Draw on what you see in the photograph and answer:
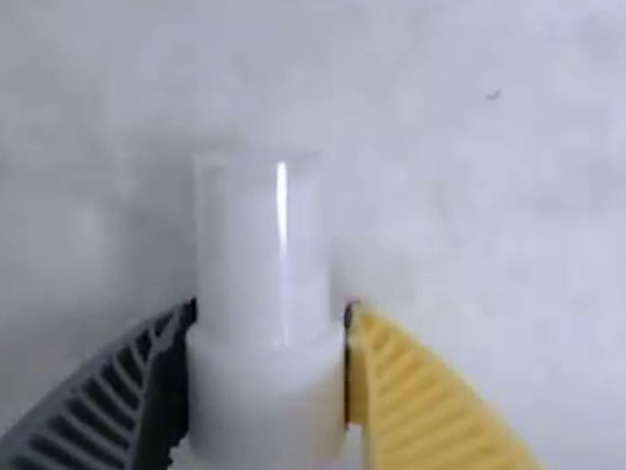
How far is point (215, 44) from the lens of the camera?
14.6 cm

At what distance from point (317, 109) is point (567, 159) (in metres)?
0.05

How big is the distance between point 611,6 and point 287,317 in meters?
0.08

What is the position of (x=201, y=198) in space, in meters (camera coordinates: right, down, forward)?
(-0.017, -0.006, 0.120)

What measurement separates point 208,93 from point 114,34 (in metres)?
0.02

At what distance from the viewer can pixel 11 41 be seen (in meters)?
0.15

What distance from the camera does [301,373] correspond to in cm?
11.9

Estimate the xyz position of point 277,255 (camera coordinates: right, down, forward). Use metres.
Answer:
(-0.005, 0.003, 0.117)

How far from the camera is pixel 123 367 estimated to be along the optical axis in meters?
0.12

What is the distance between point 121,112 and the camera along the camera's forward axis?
0.15 meters

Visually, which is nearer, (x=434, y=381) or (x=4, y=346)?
(x=434, y=381)

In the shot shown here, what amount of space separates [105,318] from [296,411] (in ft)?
0.19

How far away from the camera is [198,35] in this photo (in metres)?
0.14

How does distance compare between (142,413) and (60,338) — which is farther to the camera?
(60,338)

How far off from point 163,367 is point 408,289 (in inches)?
2.25

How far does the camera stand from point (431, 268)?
0.15 meters

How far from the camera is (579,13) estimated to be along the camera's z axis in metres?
0.14

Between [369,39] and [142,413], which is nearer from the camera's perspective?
[142,413]

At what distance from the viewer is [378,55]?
0.480 feet

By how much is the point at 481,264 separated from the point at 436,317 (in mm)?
14

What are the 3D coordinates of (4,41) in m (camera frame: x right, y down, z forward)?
(-0.058, -0.037, 0.146)
